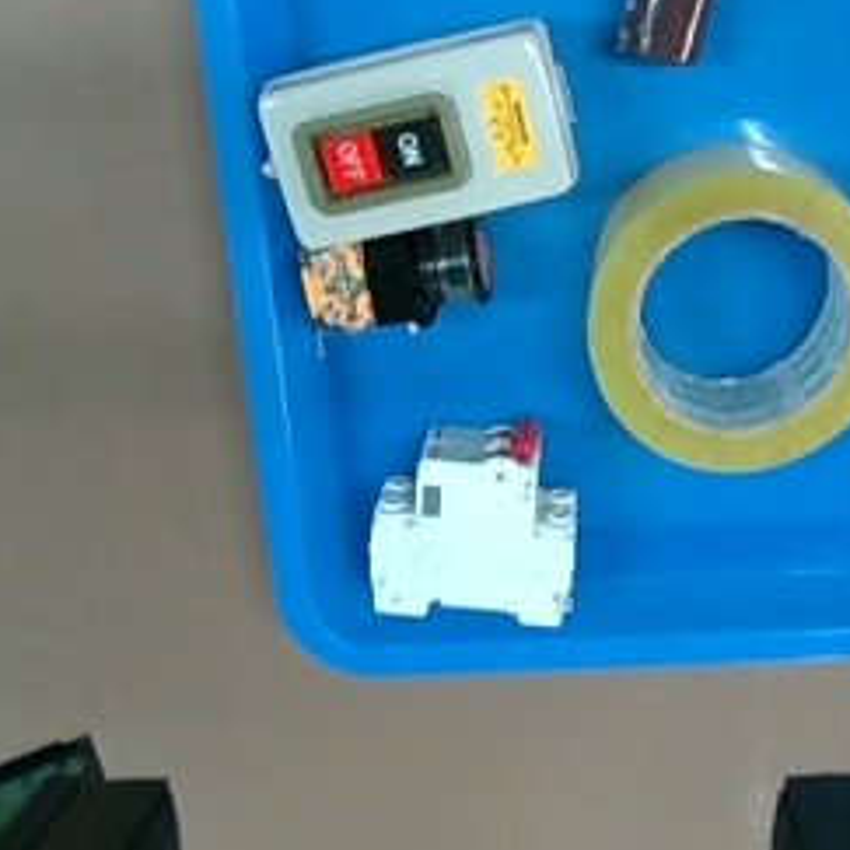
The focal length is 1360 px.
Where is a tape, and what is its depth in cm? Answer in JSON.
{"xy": [767, 421], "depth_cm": 49.2}
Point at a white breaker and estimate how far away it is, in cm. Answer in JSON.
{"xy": [470, 536], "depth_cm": 51.4}
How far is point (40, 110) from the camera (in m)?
0.50
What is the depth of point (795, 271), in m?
0.52
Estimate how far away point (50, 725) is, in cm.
58.6
